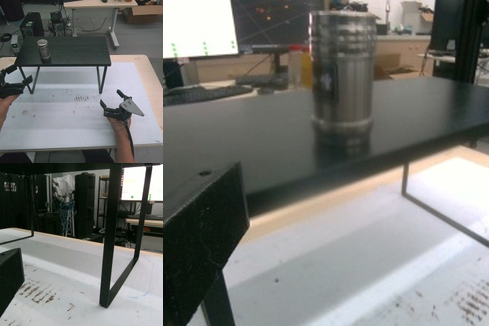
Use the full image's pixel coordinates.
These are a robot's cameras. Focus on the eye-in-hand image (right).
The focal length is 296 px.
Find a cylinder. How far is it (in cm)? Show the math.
Pixel: (341, 75)
Edges: (312, 83), (373, 83)
Size in pixels = 373 - 312 = 61 px
Real size ≈ 3.8 cm
Distance = focal length × real size / size in pixels = 296 × 3.8 / 61 = 18.4 cm
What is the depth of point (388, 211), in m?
0.506
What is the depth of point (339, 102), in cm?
18.2
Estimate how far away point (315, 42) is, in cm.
17.4
